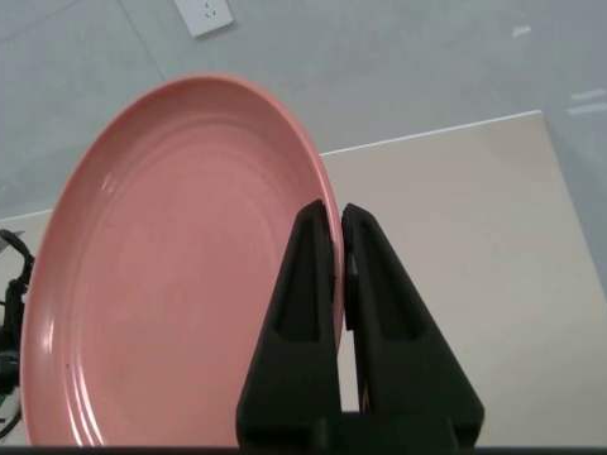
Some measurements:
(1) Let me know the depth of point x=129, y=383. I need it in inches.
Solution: Approx. 6.5 in
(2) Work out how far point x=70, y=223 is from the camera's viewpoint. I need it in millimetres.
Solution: Approx. 181 mm
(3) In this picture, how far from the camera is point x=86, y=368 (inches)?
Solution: Approx. 6.9 in
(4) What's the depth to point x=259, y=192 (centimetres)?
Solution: Approx. 14.8 cm
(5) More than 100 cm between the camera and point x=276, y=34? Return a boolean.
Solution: False
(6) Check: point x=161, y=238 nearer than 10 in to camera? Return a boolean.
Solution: True
